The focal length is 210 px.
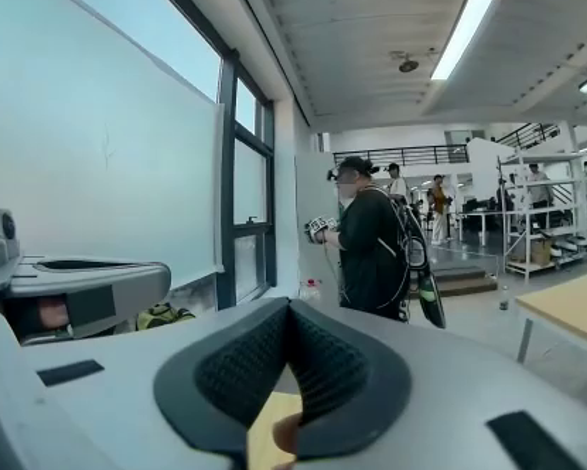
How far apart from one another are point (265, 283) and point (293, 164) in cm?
134.3

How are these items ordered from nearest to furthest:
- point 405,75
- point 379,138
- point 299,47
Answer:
point 299,47
point 405,75
point 379,138

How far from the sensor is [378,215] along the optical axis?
3.665ft

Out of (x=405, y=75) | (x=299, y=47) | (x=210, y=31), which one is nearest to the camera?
(x=210, y=31)

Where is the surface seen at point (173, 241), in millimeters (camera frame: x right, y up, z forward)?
(-662, -52, 1101)

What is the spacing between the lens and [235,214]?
5.596 feet

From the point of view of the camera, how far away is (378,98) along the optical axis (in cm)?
263.9

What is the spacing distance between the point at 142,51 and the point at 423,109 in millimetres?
3624

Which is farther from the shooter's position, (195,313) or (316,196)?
(316,196)

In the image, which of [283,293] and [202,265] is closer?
[202,265]

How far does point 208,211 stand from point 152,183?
1.630 ft

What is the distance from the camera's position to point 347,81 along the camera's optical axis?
2249mm

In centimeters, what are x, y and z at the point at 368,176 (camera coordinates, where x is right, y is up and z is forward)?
(48.1, 36.4, 127.9)

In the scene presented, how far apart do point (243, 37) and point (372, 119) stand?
8.243 feet

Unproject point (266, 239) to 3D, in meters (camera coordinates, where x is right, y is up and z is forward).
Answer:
(-0.297, -0.058, 2.364)

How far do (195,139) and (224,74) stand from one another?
711 millimetres

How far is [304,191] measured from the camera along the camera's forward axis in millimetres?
2276

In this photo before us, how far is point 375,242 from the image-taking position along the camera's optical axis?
1.14 metres

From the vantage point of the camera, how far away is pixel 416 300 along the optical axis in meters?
2.52

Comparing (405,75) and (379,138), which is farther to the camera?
(379,138)

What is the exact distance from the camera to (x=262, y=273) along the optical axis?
7.690ft

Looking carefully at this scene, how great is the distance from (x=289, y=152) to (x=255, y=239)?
104.0 cm

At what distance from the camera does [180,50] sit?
3.110 ft
